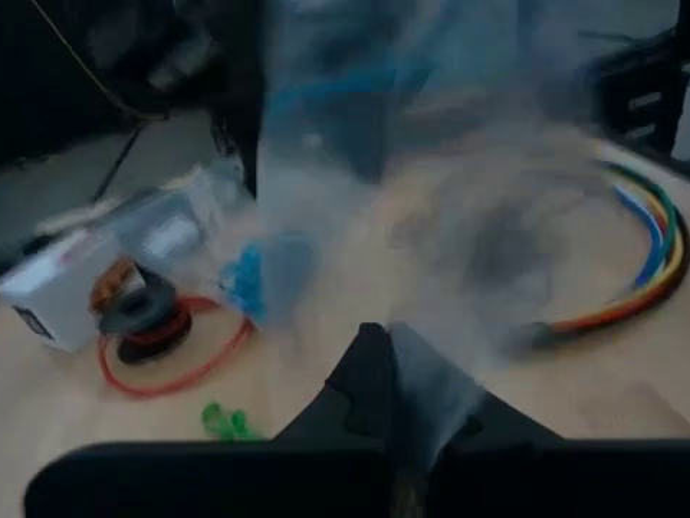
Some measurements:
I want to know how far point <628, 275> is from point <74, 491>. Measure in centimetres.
35.5
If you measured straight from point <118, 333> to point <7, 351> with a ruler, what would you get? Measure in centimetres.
17.8
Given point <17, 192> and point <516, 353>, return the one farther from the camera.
point <17, 192>
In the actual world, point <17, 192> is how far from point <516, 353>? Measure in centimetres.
430.4
